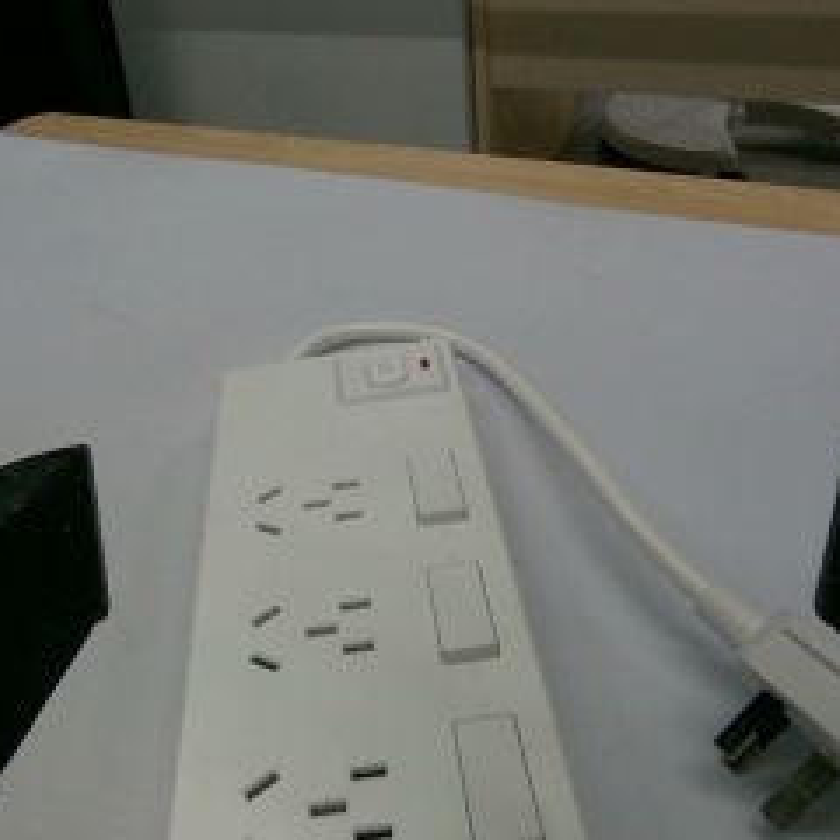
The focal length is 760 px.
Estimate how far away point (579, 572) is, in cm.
22.7
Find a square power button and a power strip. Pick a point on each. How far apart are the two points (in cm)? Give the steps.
Square power button: pixel (390, 372), depth ≈ 26.8 cm
Power strip: pixel (369, 733), depth ≈ 16.8 cm
Gap in the image plane ≈ 8.6 cm
Depth gap = 26.8 - 16.8 = 10.0 cm
Straight-line distance = √(gap in the image plane² + depth gap²) = √(8.6² + 10.0²) = 13.2 cm
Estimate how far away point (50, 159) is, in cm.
56.0
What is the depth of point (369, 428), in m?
0.249
